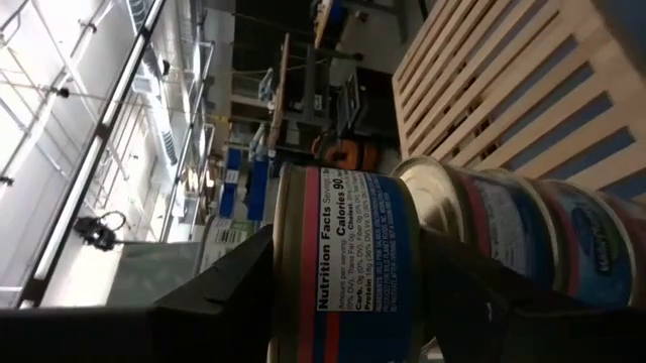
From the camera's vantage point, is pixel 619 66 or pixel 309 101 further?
pixel 309 101

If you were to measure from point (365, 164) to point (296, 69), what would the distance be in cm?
140.9

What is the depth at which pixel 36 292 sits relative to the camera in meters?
2.386

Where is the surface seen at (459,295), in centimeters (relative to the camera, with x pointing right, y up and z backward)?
(3.2, -2.7, -7.7)

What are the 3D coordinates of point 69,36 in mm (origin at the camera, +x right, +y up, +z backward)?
(-2578, 1488, -3256)

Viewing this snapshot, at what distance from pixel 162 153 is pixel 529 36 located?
480.9 cm

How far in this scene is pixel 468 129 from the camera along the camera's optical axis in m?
0.320

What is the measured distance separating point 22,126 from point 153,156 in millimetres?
1536

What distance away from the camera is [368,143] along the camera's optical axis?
8.490ft

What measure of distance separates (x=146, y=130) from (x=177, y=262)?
129.37 inches

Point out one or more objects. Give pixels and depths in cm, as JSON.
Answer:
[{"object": "blue-and-red-labelled flat round tin", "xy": [348, 268], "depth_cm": 8.5}]

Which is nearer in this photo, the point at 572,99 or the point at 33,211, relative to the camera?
the point at 572,99

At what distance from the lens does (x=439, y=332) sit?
0.089 m

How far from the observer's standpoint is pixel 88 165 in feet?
9.162

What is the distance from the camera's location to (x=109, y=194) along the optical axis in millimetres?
3954

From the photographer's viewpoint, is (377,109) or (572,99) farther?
(377,109)

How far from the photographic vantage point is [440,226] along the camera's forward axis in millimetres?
126

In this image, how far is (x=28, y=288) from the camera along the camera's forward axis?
235.1 centimetres
